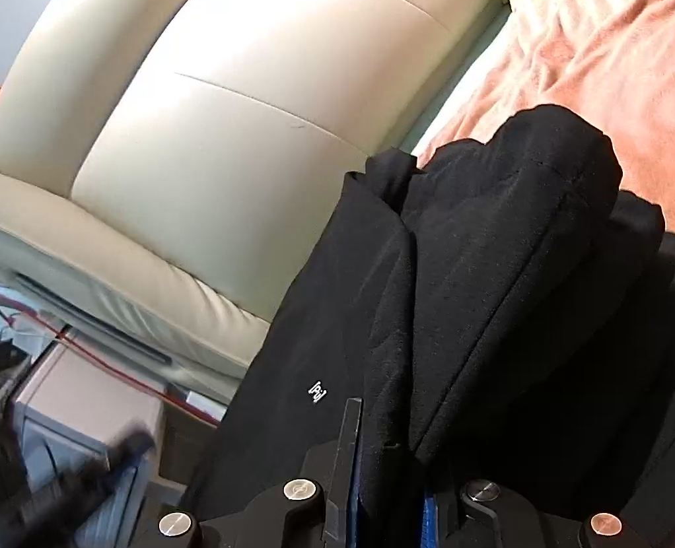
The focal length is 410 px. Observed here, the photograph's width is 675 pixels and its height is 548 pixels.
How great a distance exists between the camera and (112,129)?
52.0 centimetres

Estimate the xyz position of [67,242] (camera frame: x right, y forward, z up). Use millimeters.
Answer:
(-390, 494, 54)

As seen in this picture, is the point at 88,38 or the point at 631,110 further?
the point at 88,38

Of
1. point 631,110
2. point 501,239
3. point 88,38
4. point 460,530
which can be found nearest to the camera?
point 460,530

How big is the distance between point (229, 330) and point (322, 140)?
0.293 m

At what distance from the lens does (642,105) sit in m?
0.195

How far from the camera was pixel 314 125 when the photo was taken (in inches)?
21.13

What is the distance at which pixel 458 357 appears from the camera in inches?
3.40

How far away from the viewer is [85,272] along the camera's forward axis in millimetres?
497

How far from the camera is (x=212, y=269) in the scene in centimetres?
56.0

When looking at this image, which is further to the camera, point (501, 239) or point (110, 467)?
point (110, 467)

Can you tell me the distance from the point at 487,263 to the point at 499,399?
3.3cm

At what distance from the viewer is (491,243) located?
0.091 m

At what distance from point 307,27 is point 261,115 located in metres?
0.147

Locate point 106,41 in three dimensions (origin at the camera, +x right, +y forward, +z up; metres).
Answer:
(-0.388, 0.514, 0.385)

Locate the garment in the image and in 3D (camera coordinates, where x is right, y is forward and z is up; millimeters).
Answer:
(480, 283), at (33, 90, -2)

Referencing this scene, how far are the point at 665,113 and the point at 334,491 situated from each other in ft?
0.876

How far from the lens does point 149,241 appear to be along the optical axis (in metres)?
0.538
